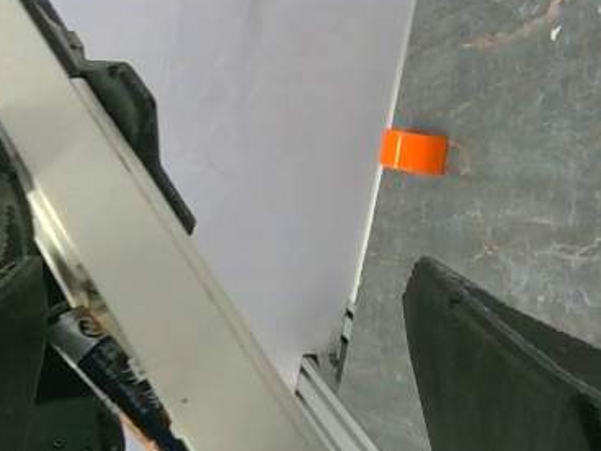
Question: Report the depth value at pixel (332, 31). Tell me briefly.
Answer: The camera is separated from pixel (332, 31) by 71.0 cm.

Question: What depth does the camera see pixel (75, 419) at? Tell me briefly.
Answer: The z-distance from the camera to pixel (75, 419) is 29.7 cm.

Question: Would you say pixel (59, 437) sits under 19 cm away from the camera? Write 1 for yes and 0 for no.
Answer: 0

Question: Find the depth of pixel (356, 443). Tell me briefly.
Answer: The distance from the camera to pixel (356, 443) is 69.8 cm.

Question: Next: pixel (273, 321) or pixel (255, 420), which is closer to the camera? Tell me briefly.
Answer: Depth-wise, of pixel (273, 321) and pixel (255, 420), the nearer is pixel (255, 420).

